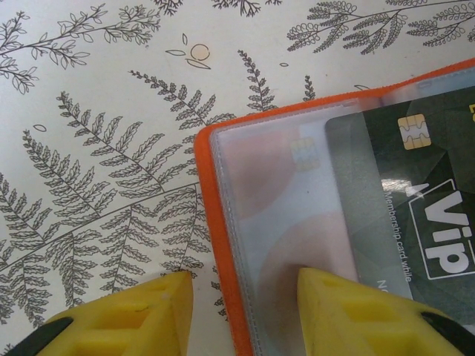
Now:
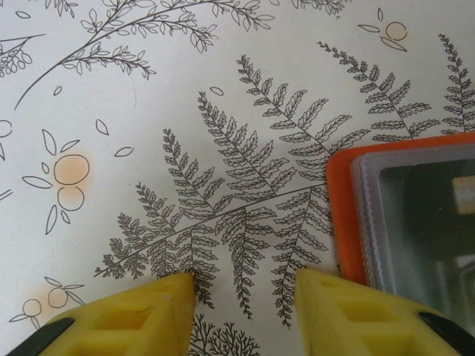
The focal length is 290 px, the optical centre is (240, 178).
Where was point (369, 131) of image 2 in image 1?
[181, 146]
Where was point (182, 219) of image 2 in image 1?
[14, 251]
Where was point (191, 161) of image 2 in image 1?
[20, 196]
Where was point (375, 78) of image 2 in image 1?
[183, 96]
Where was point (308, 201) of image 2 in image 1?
[129, 218]
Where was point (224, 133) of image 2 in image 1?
[49, 165]
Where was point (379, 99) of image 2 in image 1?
[188, 115]
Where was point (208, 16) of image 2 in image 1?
[28, 60]
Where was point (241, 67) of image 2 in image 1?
[61, 103]
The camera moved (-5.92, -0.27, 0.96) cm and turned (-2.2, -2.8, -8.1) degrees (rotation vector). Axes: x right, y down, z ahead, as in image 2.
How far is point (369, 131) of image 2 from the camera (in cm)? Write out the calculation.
Same point in image 1: (181, 146)
Lens distortion: small
Without the rotation = (181, 146) rotated by (2.2, 2.8, 8.1) degrees = (201, 128)
Disparity in x = 201 − 369 = -168 px
Pixels from centre = 201 − 240 = -39 px
Depth = (focal length × move right − pixels from centre × move ahead) ÷ disparity = (290 × (-5.92) − (-39) × 0.96) ÷ (-168) = (-1716.8 − (-37.44)) ÷ (-168) = -1679.36 ÷ (-168) = 10.0 cm
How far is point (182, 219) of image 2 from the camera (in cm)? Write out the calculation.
Same point in image 1: (14, 251)
Lens distortion: small
Without the rotation = (14, 251) rotated by (2.2, 2.8, 8.1) degrees = (31, 207)
Disparity in x = 31 − 182 = -151 px
Pixels from centre = 31 − 240 = -209 px
Depth = (focal length × move right − pixels from centre × move ahead) ÷ disparity = (290 × (-5.92) − (-209) × 0.96) ÷ (-151) = (-1716.8 − (-200.64)) ÷ (-151) = -1516.16 ÷ (-151) = 10.0 cm
